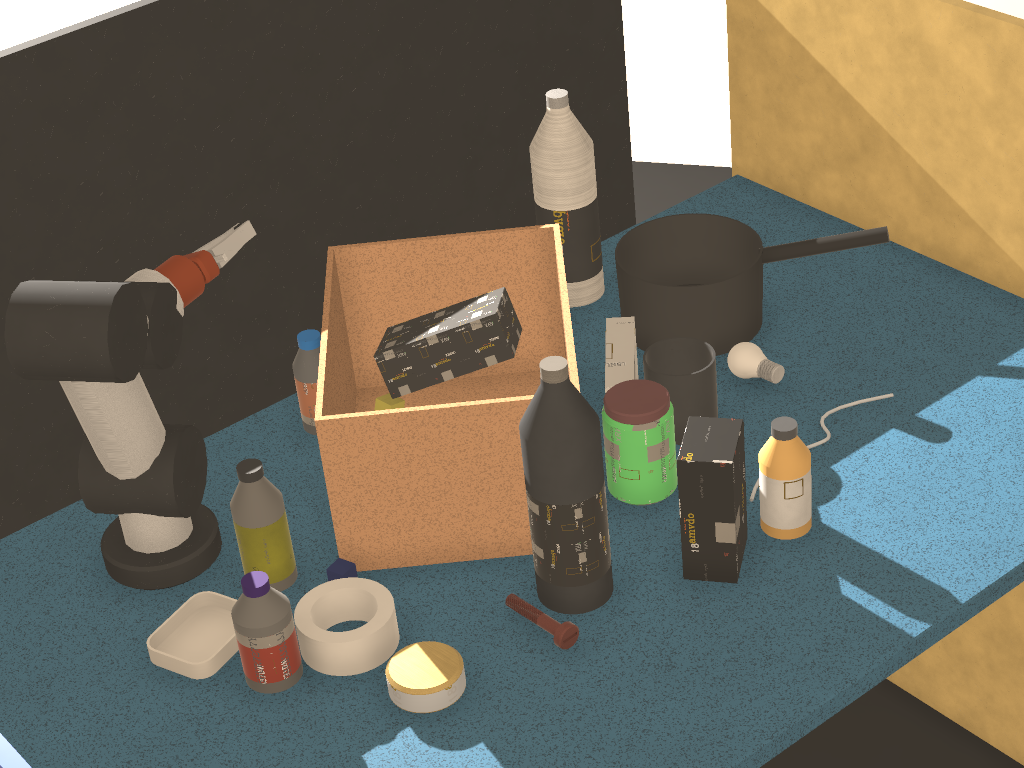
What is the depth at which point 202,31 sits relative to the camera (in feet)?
8.793

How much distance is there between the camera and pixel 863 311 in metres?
2.707

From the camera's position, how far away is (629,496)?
237.7 cm

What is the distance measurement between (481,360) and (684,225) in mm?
503

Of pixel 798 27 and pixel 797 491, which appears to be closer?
pixel 797 491

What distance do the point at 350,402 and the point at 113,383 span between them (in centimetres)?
46.2

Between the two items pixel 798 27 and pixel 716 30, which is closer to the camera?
pixel 798 27

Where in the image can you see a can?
(425, 677)

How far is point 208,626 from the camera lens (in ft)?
7.438

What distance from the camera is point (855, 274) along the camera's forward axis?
9.157ft

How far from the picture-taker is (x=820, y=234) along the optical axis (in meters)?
2.895

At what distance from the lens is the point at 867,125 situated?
279.9 cm

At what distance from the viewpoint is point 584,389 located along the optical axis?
2.610m

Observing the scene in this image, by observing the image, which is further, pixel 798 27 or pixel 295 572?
pixel 798 27

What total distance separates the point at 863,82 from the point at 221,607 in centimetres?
117.9

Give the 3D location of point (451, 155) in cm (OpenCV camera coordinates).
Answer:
(-9.4, -35.4, 305.3)

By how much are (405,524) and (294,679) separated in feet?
0.771

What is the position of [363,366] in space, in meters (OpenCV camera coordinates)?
(-0.199, -0.023, 2.639)
